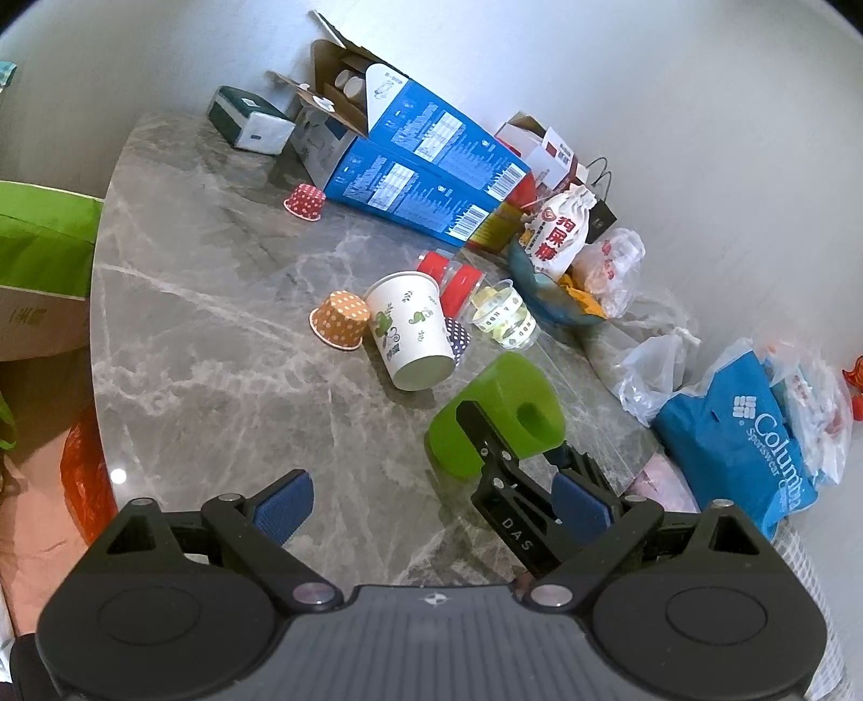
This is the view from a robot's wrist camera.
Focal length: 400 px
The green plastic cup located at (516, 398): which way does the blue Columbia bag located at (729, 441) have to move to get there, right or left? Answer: Left
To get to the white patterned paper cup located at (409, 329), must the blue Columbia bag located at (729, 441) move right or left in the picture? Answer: Left
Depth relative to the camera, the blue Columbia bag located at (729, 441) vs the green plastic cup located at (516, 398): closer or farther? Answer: Farther
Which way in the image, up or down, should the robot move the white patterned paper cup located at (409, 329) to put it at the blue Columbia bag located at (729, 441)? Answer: Down
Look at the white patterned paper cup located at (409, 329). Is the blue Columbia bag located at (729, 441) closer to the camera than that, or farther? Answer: Farther
